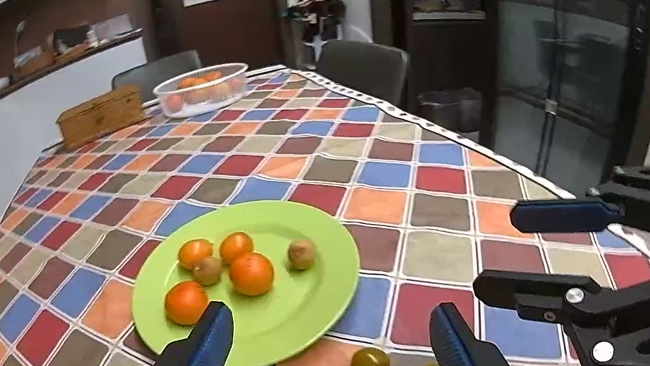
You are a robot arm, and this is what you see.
Sliding the white basket near (183, 101) over to the green plate near (276, 324) would move it in the image in this vertical direction: down.
depth from camera, the white basket near (183, 101) vs the green plate near (276, 324): farther
Vertical direction in the photo, the large round orange near (250, 270) to the white basket near (183, 101): up.
the white basket near (183, 101) is the destination; in depth from the camera, the large round orange near (250, 270) goes farther
